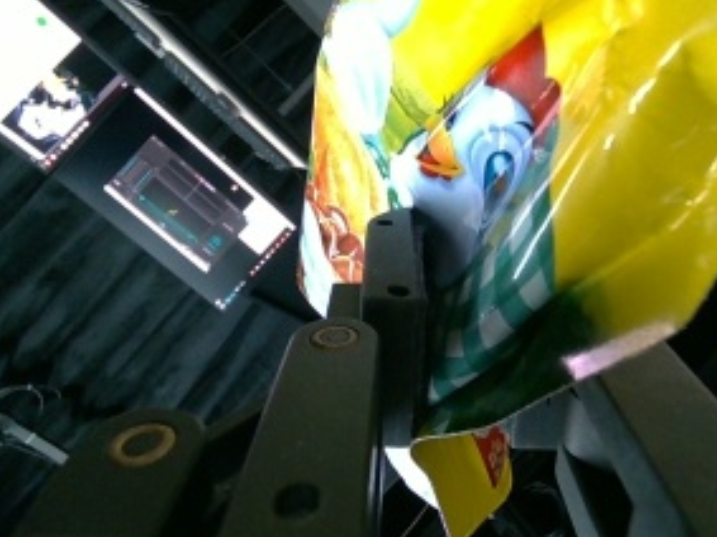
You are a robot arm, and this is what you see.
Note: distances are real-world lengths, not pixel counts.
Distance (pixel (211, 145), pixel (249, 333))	1.03 m.
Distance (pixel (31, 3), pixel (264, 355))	1.60 m.
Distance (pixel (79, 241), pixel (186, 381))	0.75 m.
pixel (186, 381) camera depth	2.57 m.
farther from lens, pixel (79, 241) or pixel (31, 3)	Pixel (79, 241).
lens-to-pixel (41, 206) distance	2.30 m.
